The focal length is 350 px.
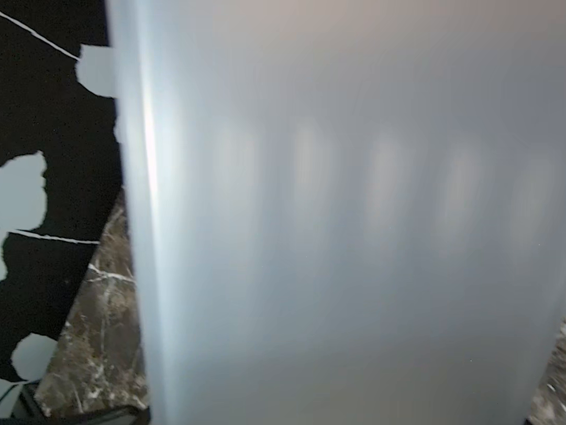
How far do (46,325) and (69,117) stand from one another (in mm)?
300

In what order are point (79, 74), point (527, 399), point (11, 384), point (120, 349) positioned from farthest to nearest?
point (11, 384) > point (79, 74) > point (120, 349) > point (527, 399)

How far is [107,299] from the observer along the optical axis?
52.7 centimetres

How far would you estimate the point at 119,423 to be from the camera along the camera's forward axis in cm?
8.6

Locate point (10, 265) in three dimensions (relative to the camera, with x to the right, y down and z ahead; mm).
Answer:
(-375, 68, 543)

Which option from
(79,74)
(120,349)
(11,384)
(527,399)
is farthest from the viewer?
(11,384)

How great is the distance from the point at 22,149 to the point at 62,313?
0.806 ft

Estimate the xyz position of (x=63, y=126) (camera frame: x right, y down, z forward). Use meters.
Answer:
(-0.308, -0.116, 0.542)

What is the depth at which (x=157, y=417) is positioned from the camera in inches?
2.56

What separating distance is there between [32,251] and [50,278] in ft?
0.160

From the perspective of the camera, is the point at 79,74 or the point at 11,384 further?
the point at 11,384

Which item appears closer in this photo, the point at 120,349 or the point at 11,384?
the point at 120,349

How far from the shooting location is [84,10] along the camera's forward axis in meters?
0.521

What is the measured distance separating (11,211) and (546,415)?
2.077ft

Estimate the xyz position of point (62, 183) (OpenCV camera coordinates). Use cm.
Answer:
(-31.9, -4.1, 56.0)

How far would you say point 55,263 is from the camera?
0.584 meters

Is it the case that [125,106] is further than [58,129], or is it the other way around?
[58,129]

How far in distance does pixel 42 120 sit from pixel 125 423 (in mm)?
547

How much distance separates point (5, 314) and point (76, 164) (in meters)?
0.219

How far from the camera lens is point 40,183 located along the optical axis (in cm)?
54.2

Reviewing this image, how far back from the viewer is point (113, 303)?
1.695 ft

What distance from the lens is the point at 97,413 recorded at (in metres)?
0.170

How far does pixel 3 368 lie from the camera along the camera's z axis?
0.573 m
